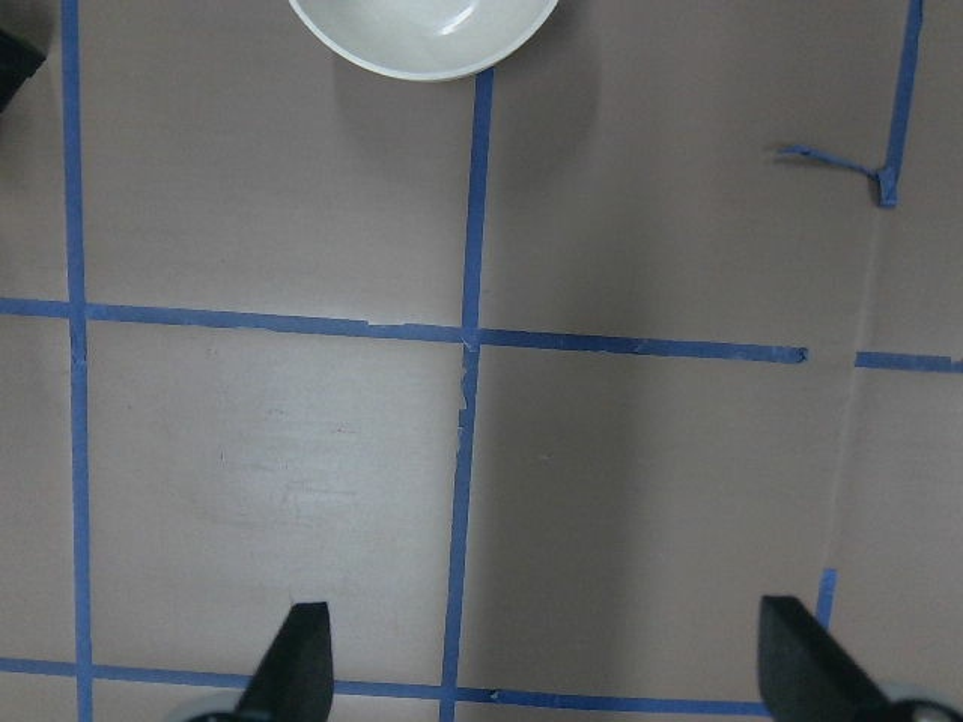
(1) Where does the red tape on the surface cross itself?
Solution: The tape on the surface is blue, not red, and its strips cross at several places, including near the middle.
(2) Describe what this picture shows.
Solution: A brownish-grey surface is marked with a grid of tape strips, with part of a pale round dish at the top edge, a dark object at the upper left and two dark gripper fingers at the bottom.
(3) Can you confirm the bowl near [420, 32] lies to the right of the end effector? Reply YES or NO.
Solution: NO
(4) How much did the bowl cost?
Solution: Can't tell from the photo.
